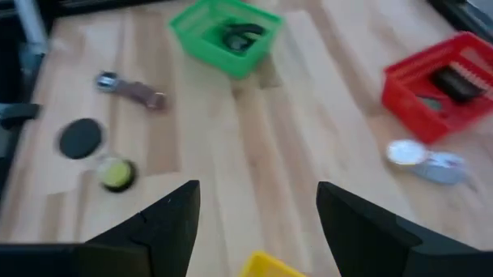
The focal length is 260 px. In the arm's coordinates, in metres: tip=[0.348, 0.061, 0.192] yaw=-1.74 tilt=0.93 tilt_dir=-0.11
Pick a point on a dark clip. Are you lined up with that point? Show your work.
Dark clip: pixel (238, 32)
Spot straight below the gripper: (257, 256)
Offset right in the picture ≈ -0.016 m
Offset up in the picture ≈ 0.349 m
Picture right, in the arm's axes = (cos(yaw), sin(yaw)) = (cos(-1.74), sin(-1.74)) = (-0.168, -0.986)
Picture up, in the arm's axes = (-sin(yaw), cos(yaw)) = (0.986, -0.168)
Move = offset right × picture right + offset up × picture up = -0.016 × (-0.168, -0.986) + 0.349 × (0.986, -0.168) = (0.347, -0.043) m
New position = tip + move = (0.348, 0.061) + (0.347, -0.043) = (0.695, 0.018) m
Length of the move = √(0.347² + (-0.043)²) = 0.350 m
Lined up (within 0.02 m)? 0.350 ≥ 0.02, so no
